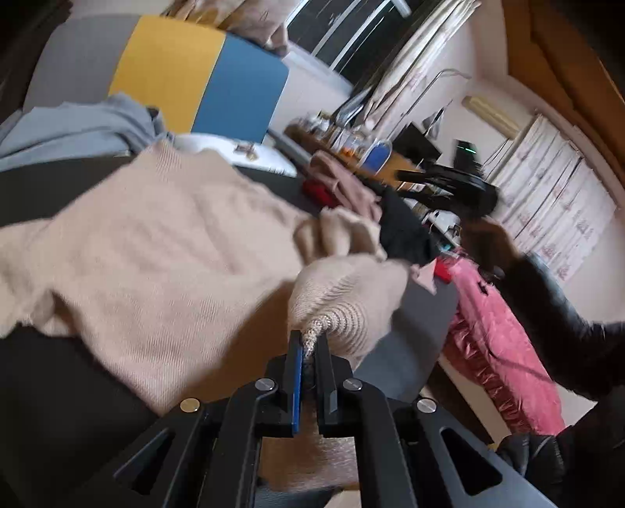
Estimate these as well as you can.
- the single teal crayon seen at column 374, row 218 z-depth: Not in frame
- beige sweater pixel: column 156, row 250
